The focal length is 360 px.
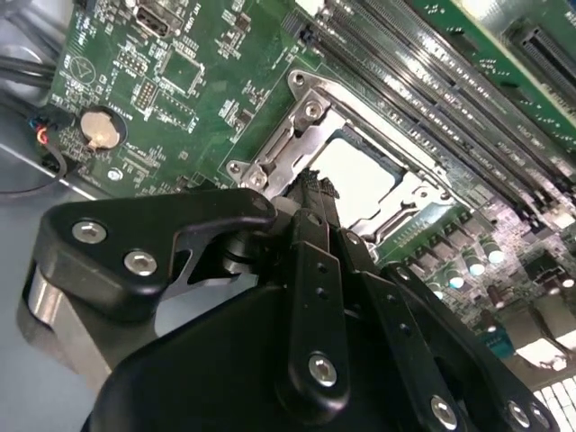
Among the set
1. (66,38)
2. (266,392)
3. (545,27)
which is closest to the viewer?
(266,392)

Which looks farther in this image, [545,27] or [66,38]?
[66,38]

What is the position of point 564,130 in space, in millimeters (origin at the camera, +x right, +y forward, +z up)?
(107, 136, 32)

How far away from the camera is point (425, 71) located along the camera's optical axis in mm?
148

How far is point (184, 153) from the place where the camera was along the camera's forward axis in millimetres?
186

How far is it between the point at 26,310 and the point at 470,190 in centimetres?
18.3

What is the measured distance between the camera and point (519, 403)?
0.080m

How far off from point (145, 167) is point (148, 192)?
0.016 meters

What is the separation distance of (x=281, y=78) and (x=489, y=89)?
8.8 centimetres

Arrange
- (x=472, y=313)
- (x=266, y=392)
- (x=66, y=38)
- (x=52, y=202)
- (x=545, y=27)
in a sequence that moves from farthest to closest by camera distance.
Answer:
1. (x=472, y=313)
2. (x=52, y=202)
3. (x=66, y=38)
4. (x=545, y=27)
5. (x=266, y=392)

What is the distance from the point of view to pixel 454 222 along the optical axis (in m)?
0.189

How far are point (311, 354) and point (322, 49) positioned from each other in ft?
0.413

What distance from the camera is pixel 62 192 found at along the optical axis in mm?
193

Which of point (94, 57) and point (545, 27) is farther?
point (94, 57)

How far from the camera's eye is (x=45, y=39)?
0.175m

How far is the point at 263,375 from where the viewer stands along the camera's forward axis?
0.064 metres

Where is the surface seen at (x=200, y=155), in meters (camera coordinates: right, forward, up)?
(-0.045, 0.185, 0.031)

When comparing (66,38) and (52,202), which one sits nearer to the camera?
(66,38)

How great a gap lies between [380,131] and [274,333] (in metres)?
0.120

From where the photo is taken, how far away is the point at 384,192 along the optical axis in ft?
0.579

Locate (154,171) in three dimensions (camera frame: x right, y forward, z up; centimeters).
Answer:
(-7.2, 19.4, 2.3)

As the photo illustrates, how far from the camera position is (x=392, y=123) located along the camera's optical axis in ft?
0.534
